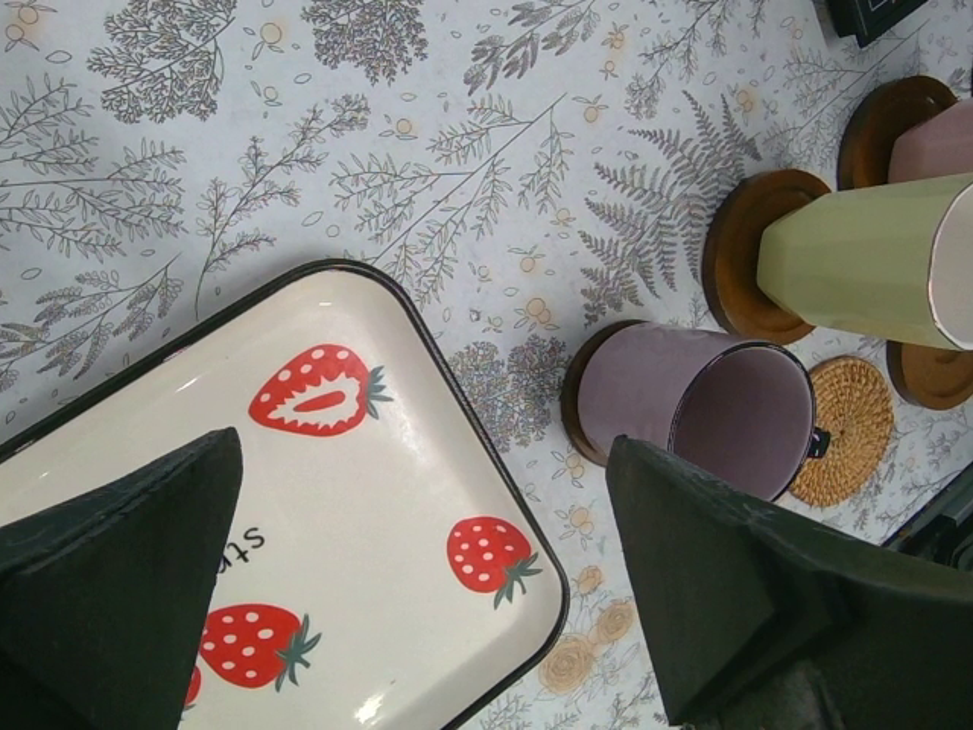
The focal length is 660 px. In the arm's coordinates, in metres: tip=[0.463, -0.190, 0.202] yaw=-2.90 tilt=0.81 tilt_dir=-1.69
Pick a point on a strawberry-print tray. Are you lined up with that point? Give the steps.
Strawberry-print tray: at (389, 609)
Where the gripper would land if it went straight down: (299, 365)
Gap right in the picture ≈ 0.048 m
Gap up in the picture ≈ -0.138 m
Picture right, in the arm's axes = (cos(yaw), sin(yaw)) = (cos(-2.90), sin(-2.90)) = (-0.971, -0.239)
Picture up, in the arm's axes = (-sin(yaw), cos(yaw)) = (0.239, -0.971)
Move = gap right × picture right + gap up × picture up = 0.048 × (-0.971, -0.239) + (-0.138) × (0.239, -0.971) = (-0.080, 0.123) m
Goal = tip + move = (0.463, -0.190) + (-0.080, 0.123) = (0.383, -0.067) m
Distance to move = √((-0.080)² + 0.123²) = 0.147 m
Lined up (within 0.02 m)? 0.147 ≥ 0.02, so no
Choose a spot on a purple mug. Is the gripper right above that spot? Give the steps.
Purple mug: at (719, 403)
Where the gripper would land if it went straight down: (299, 365)
Gap right in the picture ≈ 0.217 m
Gap up in the picture ≈ -0.024 m
Picture right, in the arm's axes = (cos(yaw), sin(yaw)) = (cos(-2.90), sin(-2.90)) = (-0.971, -0.239)
Picture up, in the arm's axes = (-sin(yaw), cos(yaw)) = (0.239, -0.971)
Move = gap right × picture right + gap up × picture up = 0.217 × (-0.971, -0.239) + (-0.024) × (0.239, -0.971) = (-0.216, -0.029) m
Goal = tip + move = (0.463, -0.190) + (-0.216, -0.029) = (0.247, -0.219) m
Distance to move = √((-0.216)² + (-0.029)²) = 0.218 m
Lined up (within 0.02 m)? 0.218 ≥ 0.02, so no
